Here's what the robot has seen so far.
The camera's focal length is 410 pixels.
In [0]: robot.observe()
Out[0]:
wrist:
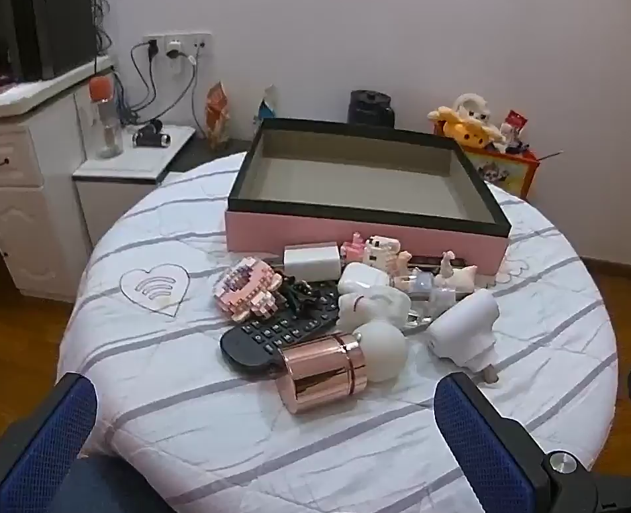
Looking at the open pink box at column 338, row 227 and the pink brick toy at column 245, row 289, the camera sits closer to the pink brick toy.
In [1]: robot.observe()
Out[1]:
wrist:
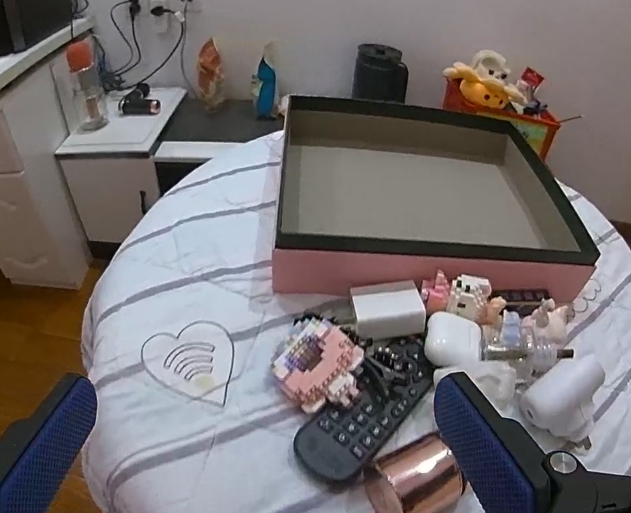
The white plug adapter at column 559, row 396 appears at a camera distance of 22.2 cm.
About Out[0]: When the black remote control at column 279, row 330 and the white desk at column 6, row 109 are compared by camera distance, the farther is the white desk.
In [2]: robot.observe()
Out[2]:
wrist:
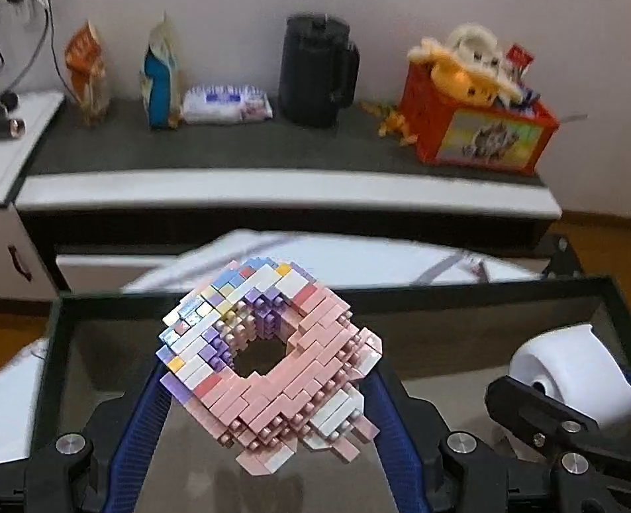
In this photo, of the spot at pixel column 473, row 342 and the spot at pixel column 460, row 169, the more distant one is the spot at pixel column 460, row 169.
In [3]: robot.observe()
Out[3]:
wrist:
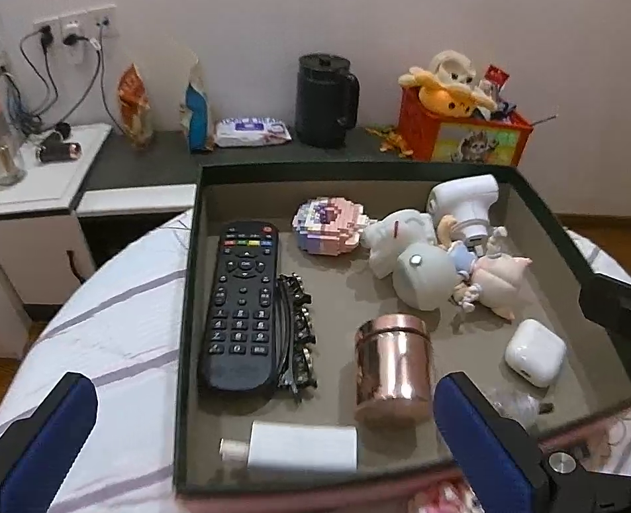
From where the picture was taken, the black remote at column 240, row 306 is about 25.4 cm away.
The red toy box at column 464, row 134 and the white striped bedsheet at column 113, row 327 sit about 94.5 cm from each other.
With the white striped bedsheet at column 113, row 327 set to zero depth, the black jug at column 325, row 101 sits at 70.0 cm.
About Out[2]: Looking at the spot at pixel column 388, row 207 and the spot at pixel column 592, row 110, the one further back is the spot at pixel column 592, row 110.
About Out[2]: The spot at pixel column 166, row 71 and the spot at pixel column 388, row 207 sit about 50.1 cm from each other.
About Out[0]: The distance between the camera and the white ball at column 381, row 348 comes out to 27.6 cm.
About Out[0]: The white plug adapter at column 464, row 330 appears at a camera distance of 28.8 cm.
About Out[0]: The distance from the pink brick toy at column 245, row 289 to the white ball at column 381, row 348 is 11.5 cm.
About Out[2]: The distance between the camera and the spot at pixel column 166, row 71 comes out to 69.7 cm.
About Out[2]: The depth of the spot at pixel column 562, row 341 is 14.8 cm.
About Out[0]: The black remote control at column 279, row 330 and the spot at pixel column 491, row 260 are 23.4 cm apart.
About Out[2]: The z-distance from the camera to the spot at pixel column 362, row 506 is 15.4 cm.
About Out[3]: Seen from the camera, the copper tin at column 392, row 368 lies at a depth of 20.1 cm.
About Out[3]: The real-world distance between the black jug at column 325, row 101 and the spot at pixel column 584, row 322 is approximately 83.5 cm.
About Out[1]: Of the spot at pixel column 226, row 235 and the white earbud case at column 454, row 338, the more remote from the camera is the spot at pixel column 226, row 235.
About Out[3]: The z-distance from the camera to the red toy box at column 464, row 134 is 95.6 cm.
